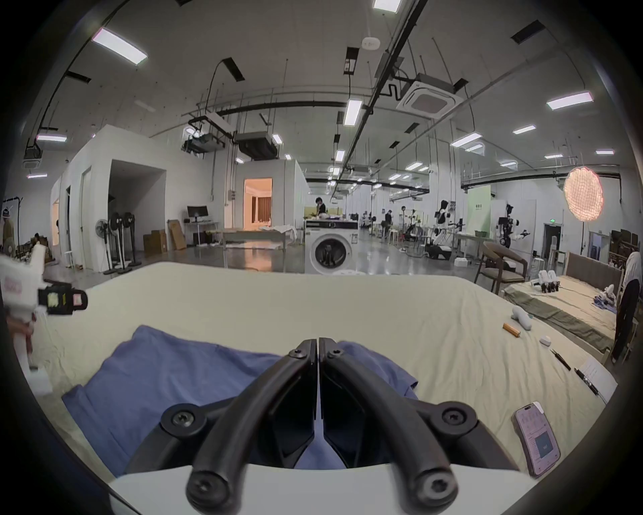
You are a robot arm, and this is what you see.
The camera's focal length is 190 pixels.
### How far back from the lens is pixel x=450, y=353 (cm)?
35.1 centimeters

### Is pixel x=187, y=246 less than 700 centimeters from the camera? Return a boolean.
True

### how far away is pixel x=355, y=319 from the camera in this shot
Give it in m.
0.546 meters

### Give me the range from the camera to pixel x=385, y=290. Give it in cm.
77.7 centimeters

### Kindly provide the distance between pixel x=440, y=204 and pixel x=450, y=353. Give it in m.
7.357 meters

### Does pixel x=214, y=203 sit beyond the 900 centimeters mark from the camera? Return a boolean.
False

